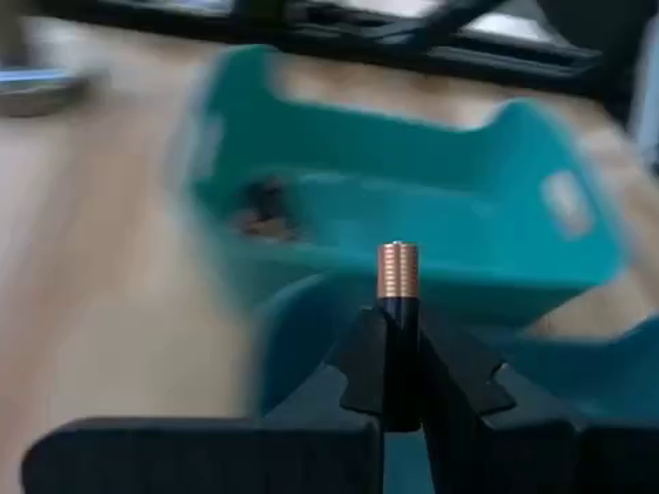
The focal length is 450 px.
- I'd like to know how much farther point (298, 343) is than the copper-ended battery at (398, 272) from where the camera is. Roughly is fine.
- approximately 6 centimeters
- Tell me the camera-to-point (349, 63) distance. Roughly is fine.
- approximately 42 centimeters
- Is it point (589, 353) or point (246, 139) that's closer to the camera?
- point (589, 353)
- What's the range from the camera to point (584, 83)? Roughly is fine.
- approximately 45 centimeters
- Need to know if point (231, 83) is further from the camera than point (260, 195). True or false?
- false
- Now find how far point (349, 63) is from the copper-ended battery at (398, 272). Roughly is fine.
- approximately 37 centimeters
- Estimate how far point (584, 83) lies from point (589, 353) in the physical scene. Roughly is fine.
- approximately 37 centimeters
